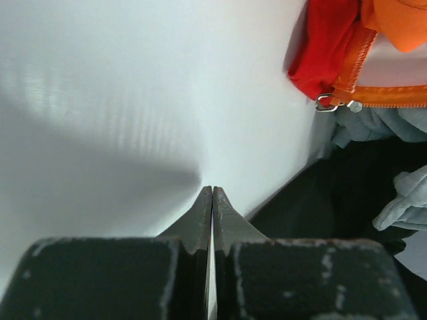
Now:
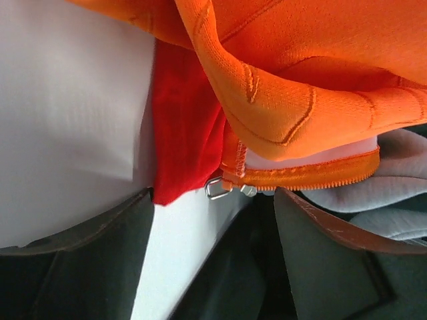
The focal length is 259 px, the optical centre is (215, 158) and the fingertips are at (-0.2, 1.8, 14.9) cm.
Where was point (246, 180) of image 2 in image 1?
[355, 96]
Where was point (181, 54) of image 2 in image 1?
out of view
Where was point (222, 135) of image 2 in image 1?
[343, 54]
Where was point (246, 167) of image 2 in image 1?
[357, 84]
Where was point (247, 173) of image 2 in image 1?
[357, 90]
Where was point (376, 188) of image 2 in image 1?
out of view
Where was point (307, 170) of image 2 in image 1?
[414, 90]
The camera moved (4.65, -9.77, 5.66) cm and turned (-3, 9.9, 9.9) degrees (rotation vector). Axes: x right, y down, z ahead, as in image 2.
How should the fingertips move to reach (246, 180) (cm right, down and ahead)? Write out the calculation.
Same point in image 1: (355, 96)
Lens distortion: small
With the camera's turn undone = (355, 96) rotated by (3, -9.9, -9.9) degrees = (291, 68)
Shift in y = 68 - 180 = -112 px
Pixels from centre = 68 - 158 = -90 px
Depth = (focal length · move down - pixels from centre · move ahead) / shift = (259 · (-9.77) - (-90) · 5.66) / (-112) = (-2530.43 - (-509.4)) / (-112) = -2021.03 / (-112) = 18.0 cm
Right of the camera = (x - centre x) · depth / focal length = (246 - 215) · 18.0 / 259 = 2.2 cm
Down from the camera = (y - centre y) · depth / focal length = (180 - 158) · 18.0 / 259 = 1.5 cm
Offset = (right, down, depth) - fingertips = (2.2, 1.5, 18.0) - (-0.2, 1.8, 14.9) = (2.4, -0.3, 3.1) cm
Would closing now pinch that exact spot? no
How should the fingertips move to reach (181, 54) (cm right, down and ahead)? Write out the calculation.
Same point in image 1: out of view, so can't triangulate
Estimated depth ≈ 13.7 cm
Right of the camera = (x - centre x) · depth / focal length = (181 - 215) · 13.7 / 259 = -1.8 cm
Down from the camera = (y - centre y) · depth / focal length = (54 - 158) · 13.7 / 259 = -5.5 cm
Offset = (right, down, depth) - fingertips = (-1.8, -5.5, 13.7) - (-0.2, 1.8, 14.9) = (-1.6, -7.3, -1.2) cm
Would closing now pinch that exact spot? no
